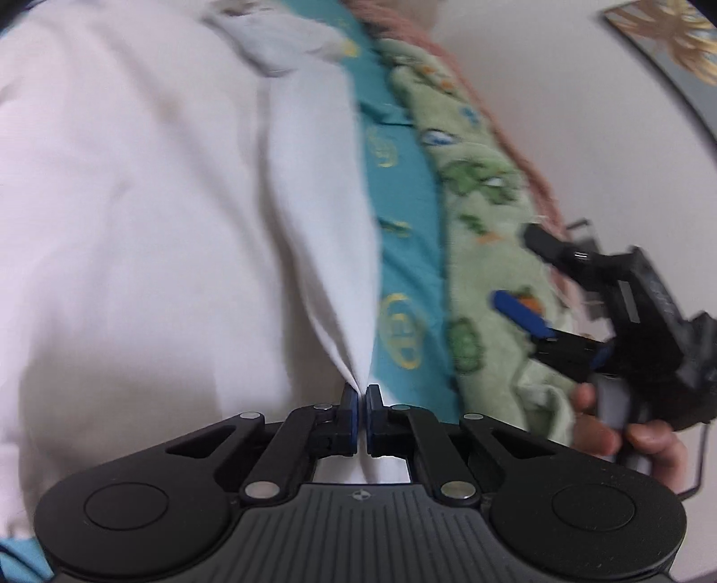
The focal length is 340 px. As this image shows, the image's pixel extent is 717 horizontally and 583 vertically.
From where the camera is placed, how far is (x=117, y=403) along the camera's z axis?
0.121 meters

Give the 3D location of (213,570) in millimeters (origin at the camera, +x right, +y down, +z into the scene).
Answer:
(-23, 40, 37)

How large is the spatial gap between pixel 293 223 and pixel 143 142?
119mm

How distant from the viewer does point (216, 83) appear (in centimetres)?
21.1

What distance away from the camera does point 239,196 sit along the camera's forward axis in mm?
205

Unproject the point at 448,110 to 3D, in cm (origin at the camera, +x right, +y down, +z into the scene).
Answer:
(18.1, -42.3, 59.2)

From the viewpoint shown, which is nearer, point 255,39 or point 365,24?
point 255,39

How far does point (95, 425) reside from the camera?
0.358ft

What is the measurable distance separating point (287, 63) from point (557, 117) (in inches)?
34.11

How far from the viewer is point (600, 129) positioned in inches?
25.71

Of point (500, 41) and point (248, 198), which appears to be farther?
point (500, 41)

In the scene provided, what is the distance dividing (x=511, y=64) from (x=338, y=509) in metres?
1.285

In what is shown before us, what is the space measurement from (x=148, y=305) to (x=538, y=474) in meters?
0.175

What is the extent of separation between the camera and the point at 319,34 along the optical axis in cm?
33.2

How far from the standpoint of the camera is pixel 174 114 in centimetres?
17.7

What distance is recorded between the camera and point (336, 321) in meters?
0.166

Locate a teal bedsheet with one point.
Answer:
[403,251]

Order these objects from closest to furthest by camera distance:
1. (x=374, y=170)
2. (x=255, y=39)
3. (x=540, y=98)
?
(x=255, y=39) < (x=374, y=170) < (x=540, y=98)

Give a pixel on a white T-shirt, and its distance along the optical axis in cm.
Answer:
[157, 215], 16.5 cm
